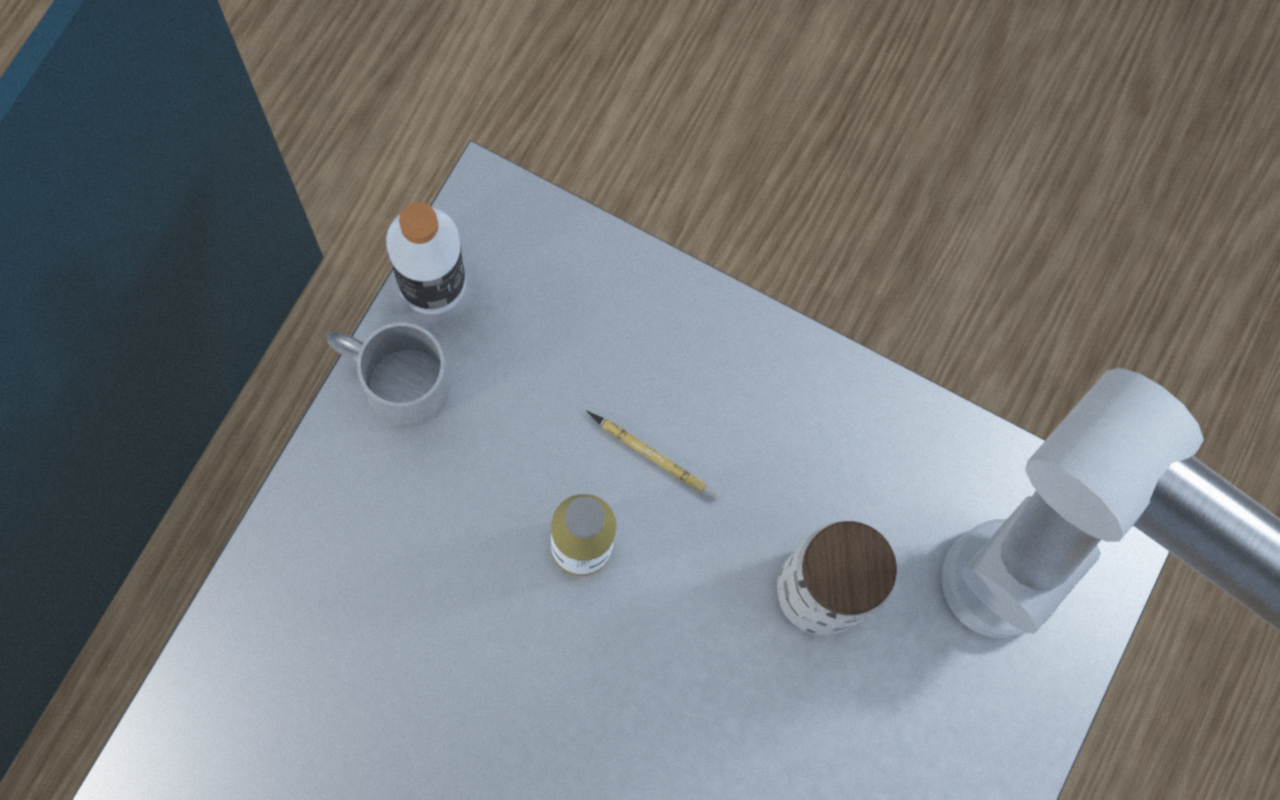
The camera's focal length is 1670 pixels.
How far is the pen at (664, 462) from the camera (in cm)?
143.4
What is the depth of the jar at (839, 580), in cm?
126.5
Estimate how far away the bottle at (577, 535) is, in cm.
129.9
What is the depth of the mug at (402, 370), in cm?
141.3
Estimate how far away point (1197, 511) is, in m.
1.023
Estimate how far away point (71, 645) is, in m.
2.061
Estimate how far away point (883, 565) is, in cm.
128.1
